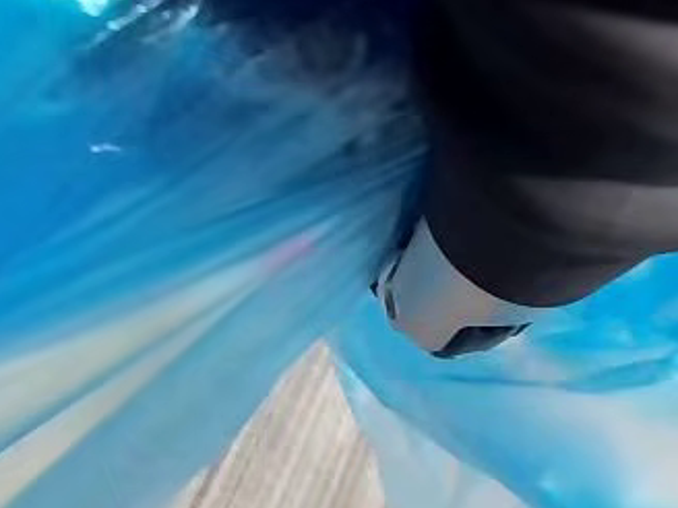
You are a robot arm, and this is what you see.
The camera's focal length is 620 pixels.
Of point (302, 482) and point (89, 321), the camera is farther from point (302, 482).
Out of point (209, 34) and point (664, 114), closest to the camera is point (664, 114).
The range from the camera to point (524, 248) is 0.082 meters.
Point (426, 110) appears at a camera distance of 0.078 meters.
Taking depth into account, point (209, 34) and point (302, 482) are 0.687 meters apart.
